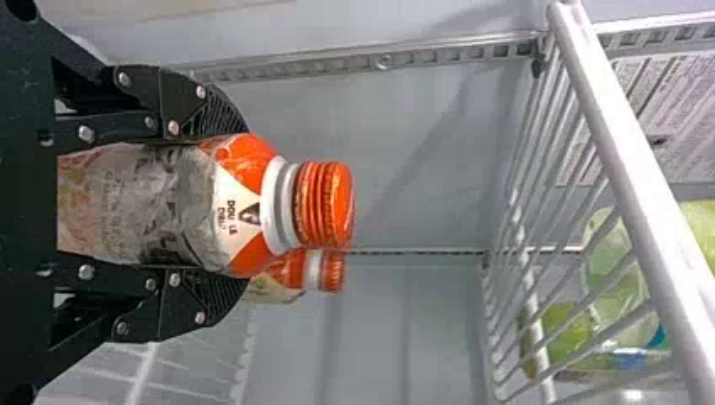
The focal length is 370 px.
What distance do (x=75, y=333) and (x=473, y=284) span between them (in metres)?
0.426

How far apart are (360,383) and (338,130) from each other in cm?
29.2

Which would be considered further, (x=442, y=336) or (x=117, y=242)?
(x=442, y=336)

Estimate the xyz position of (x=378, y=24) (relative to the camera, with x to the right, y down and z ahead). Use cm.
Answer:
(0.9, -10.5, 21.7)

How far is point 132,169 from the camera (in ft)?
0.473

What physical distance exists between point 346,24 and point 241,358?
1.252ft

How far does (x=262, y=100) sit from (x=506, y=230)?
0.803 feet

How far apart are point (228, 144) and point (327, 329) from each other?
0.356m

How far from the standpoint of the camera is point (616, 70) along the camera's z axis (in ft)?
0.751

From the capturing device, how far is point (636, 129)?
12.7 cm

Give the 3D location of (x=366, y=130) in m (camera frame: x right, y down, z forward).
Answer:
(0.003, -0.055, 0.290)

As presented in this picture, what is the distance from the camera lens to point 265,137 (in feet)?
0.998

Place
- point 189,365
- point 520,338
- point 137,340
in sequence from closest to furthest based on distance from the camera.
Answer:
point 137,340 → point 520,338 → point 189,365

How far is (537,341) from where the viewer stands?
9.56 inches

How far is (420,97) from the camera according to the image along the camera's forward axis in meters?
0.258

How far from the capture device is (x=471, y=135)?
28.7 cm

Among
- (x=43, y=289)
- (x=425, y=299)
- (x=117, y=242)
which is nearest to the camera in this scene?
(x=43, y=289)

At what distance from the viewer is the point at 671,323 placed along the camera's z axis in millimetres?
95

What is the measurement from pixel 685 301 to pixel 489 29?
17.5 cm

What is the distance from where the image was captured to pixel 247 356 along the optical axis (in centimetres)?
42.9

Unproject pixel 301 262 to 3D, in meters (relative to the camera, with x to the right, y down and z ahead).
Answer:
(-0.051, 0.050, 0.300)

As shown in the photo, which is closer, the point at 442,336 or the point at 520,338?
the point at 520,338

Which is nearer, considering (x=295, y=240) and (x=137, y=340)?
(x=137, y=340)
